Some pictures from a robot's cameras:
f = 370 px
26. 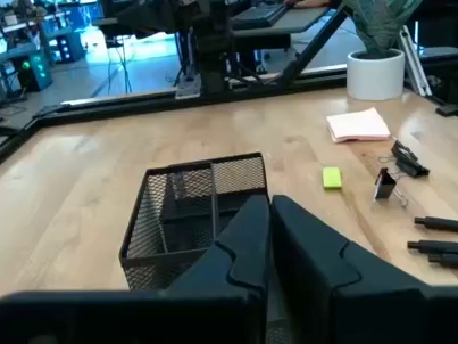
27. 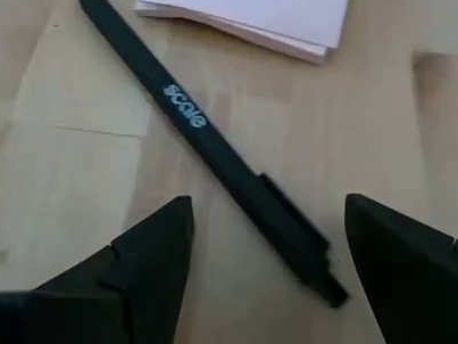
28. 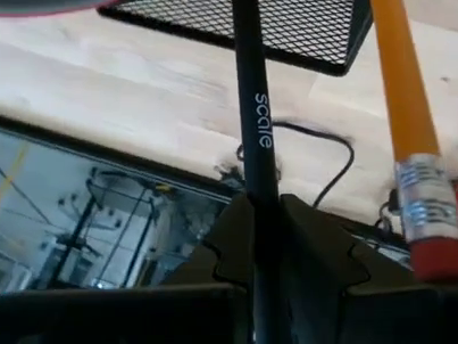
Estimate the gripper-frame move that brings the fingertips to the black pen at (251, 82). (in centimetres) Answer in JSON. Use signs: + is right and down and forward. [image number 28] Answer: {"right_cm": -0.4, "down_cm": -3.4, "forward_cm": 1.5}
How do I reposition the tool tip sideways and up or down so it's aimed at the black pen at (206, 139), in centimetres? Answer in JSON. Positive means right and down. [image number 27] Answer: {"right_cm": -1.7, "down_cm": -2.0}
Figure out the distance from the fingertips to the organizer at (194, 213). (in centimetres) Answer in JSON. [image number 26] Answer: {"result_cm": 19.3}
